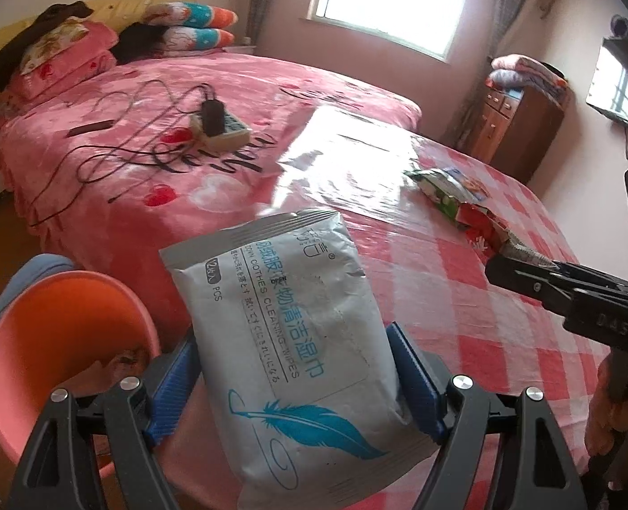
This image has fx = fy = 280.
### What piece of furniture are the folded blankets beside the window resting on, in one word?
Cabinet

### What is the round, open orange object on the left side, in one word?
Bucket

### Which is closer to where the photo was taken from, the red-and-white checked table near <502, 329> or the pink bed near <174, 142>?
The red-and-white checked table

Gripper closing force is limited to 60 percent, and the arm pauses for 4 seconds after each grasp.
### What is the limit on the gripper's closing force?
The gripper's closing force is limited to 60 percent.

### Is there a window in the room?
Yes, there is.

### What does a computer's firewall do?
Filters network traffic

